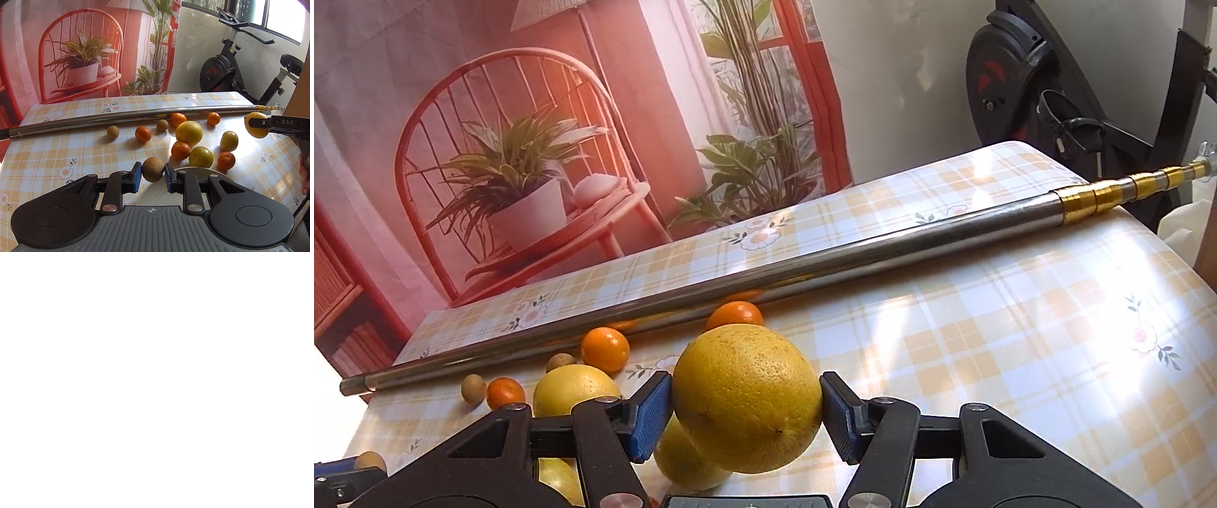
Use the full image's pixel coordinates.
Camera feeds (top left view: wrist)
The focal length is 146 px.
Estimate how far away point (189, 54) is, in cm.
135.1
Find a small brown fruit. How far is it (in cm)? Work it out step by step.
Position in the image: (153, 169)
Endpoints: (148, 181), (157, 157)
Span in the image = √((157 − 148)² + (181 − 157)²) = 26 px
Physical span ≈ 2.6 cm
Depth = focal length × physical span ÷ span in the image = 146 × 2.6 ÷ 26 = 14.6 cm
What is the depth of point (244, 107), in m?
0.45
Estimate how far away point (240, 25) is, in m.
0.63
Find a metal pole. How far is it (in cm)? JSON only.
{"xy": [124, 118], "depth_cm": 34.2}
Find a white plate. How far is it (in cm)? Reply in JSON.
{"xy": [149, 193], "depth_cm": 20.3}
